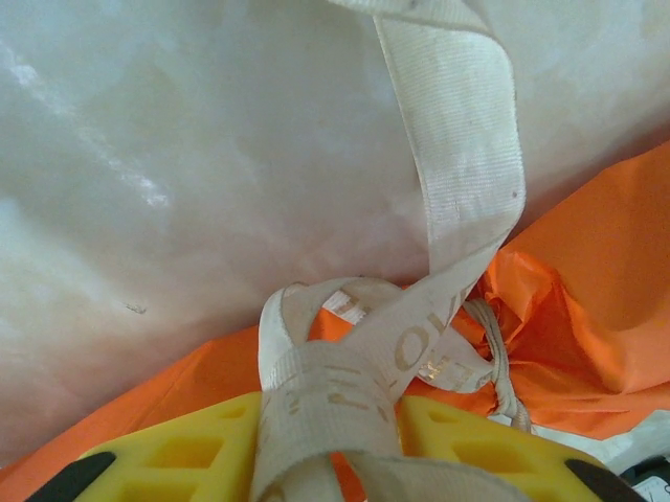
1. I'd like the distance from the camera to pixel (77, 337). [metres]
0.129 metres
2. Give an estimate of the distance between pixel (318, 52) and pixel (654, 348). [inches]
3.9 inches
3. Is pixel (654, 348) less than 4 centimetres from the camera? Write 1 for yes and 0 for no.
0
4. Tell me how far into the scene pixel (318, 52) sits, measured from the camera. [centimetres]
8.2 centimetres
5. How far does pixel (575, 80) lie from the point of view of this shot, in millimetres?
97 millimetres
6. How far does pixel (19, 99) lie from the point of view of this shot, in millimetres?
78 millimetres
